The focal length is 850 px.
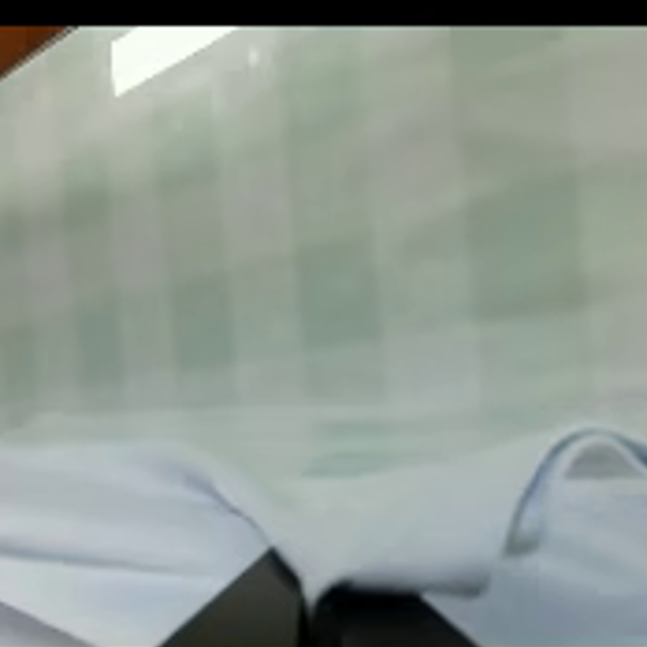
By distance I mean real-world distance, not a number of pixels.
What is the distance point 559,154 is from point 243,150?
0.143 m

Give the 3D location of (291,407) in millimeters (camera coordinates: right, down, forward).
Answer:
(-13, 34, 345)

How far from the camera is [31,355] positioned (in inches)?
18.64

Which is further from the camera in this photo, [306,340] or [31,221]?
[31,221]

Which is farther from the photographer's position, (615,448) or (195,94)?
(195,94)

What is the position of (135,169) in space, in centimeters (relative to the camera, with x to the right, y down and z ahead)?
(-9.0, -7.3, 41.1)

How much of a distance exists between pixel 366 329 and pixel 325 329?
0.066 ft

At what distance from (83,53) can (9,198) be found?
100mm

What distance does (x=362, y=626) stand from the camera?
5.37 inches

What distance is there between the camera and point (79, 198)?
0.441 metres

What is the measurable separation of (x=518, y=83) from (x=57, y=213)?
0.876 feet

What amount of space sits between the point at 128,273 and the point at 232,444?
4.14 inches

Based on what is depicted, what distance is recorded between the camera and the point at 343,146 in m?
0.329

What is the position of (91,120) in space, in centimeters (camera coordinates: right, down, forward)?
(-11.7, -10.1, 43.4)

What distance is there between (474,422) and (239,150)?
0.157 metres

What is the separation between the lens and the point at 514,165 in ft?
0.923

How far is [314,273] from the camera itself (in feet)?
1.105

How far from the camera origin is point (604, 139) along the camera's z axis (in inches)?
10.33

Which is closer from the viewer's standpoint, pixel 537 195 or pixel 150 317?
pixel 537 195

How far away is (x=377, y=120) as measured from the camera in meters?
0.319

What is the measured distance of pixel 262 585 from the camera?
0.502ft
